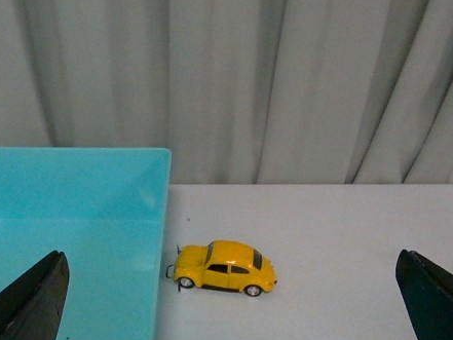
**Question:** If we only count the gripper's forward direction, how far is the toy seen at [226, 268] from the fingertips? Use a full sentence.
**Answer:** In the gripper's forward direction, the gap from the tips to the toy seen at [226, 268] measures 236 millimeters.

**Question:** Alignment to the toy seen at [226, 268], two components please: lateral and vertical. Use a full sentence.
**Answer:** To center the toy seen at [226, 268] on the tool axis, the gripper moves 29 millimeters to the right and 231 millimeters down.

